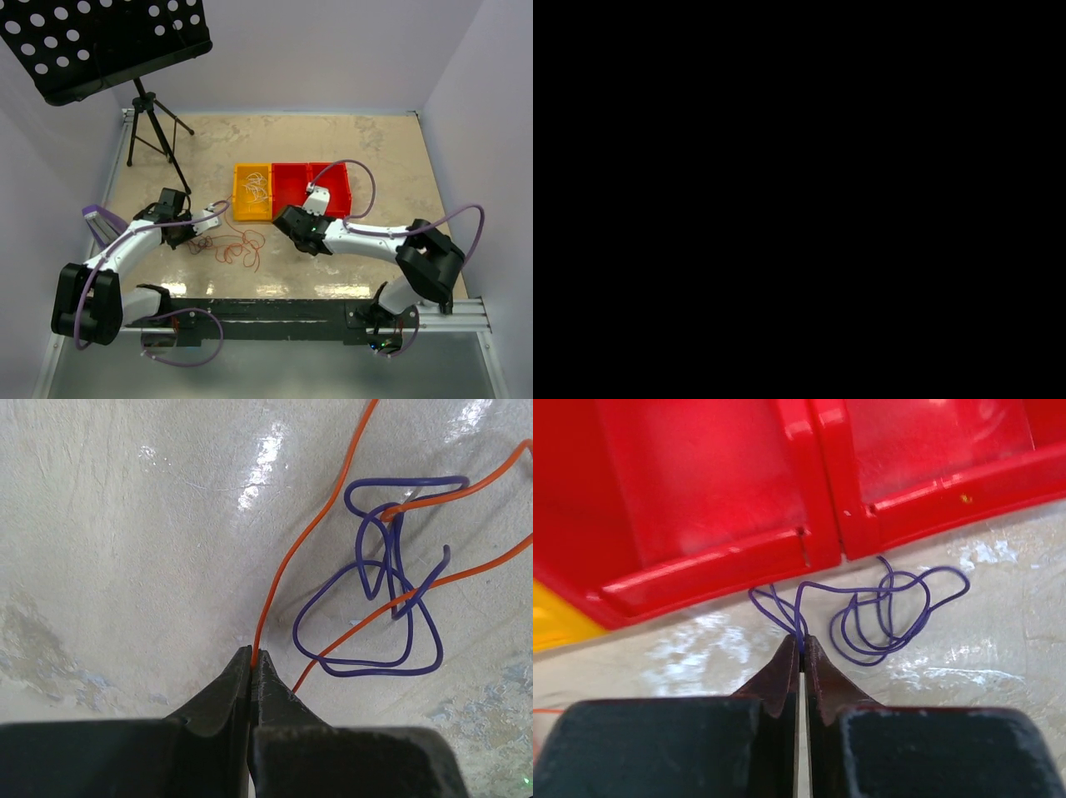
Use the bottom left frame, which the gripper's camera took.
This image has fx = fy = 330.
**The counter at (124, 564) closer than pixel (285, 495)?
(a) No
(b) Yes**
a

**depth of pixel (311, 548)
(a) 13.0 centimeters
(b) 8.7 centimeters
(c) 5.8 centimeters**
a

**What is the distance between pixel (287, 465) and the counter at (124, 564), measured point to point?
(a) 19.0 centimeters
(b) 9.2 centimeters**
b

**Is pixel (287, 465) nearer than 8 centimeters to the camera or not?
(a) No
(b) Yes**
a

